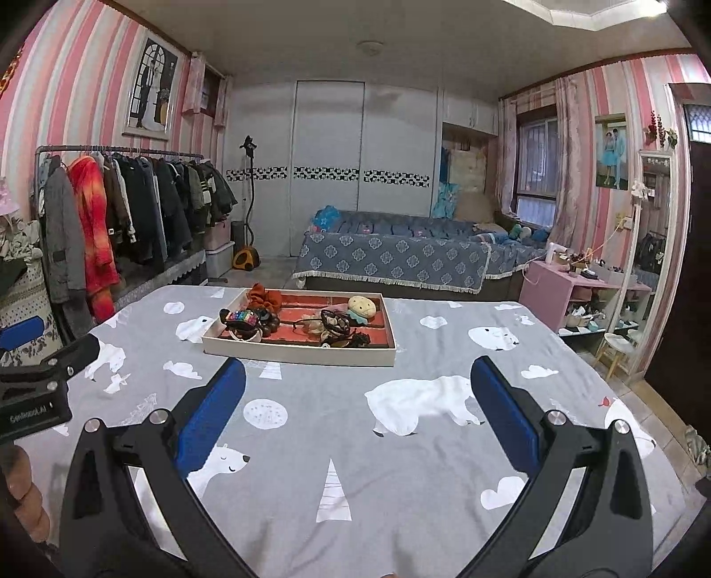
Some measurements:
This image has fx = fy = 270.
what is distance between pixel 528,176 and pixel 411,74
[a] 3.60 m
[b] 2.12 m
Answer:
[b]
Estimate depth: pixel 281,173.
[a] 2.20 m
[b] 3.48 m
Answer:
[b]
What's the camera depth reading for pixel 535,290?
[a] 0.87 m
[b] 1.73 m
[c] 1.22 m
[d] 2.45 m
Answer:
[b]
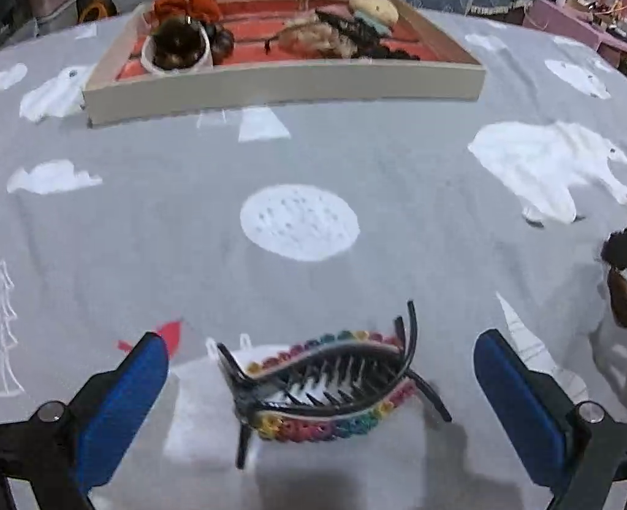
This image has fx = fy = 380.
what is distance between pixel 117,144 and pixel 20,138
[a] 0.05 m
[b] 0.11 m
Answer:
[b]
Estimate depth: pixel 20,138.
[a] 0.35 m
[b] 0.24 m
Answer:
[b]
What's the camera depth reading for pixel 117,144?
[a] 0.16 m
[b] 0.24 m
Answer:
[b]
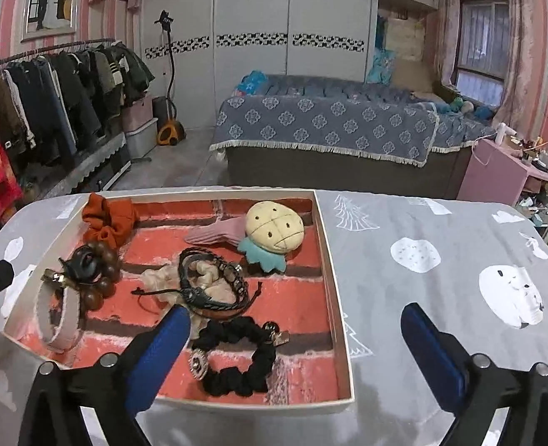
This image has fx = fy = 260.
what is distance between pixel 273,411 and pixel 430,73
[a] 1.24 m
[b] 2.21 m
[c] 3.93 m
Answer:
[c]
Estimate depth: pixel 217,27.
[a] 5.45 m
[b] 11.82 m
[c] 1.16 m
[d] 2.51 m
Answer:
[d]
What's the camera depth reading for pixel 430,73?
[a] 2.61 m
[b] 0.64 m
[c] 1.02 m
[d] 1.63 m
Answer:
[a]
